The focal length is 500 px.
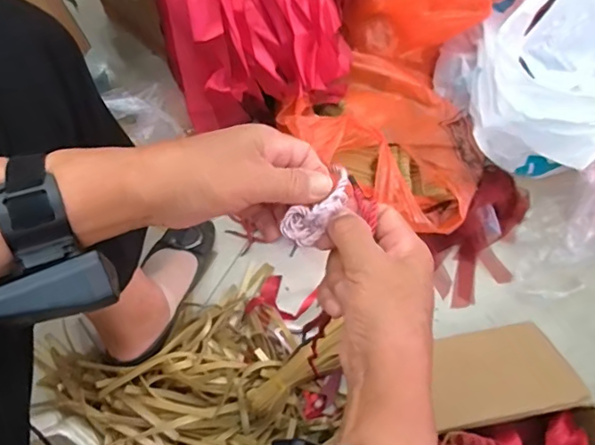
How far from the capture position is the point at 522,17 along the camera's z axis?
650 millimetres

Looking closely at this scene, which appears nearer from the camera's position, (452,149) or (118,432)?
(118,432)

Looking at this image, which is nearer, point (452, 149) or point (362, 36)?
point (452, 149)

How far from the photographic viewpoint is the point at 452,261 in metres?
0.810

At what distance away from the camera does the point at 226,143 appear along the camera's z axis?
0.328m

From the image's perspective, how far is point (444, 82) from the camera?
0.830 metres

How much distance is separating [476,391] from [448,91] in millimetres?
468

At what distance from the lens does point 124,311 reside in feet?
2.012

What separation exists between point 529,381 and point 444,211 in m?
0.260

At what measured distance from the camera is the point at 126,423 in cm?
64.5

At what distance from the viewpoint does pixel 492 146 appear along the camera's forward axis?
72.9 cm

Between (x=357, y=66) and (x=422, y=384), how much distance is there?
610mm

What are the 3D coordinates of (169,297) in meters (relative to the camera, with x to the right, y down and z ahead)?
(-0.172, 0.101, 0.670)

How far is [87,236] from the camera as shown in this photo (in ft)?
1.031

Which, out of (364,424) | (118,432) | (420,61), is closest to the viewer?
(364,424)

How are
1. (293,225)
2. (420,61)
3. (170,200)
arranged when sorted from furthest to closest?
1. (420,61)
2. (293,225)
3. (170,200)

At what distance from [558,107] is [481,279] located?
0.305 meters

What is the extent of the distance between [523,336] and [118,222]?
1.838ft

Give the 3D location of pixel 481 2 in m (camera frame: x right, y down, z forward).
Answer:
(0.274, -0.328, 0.742)

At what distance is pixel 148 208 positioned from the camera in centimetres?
31.6

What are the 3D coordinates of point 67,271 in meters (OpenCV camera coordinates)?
(-0.136, 0.029, 0.294)

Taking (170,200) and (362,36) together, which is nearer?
(170,200)

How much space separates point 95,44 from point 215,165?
0.741m
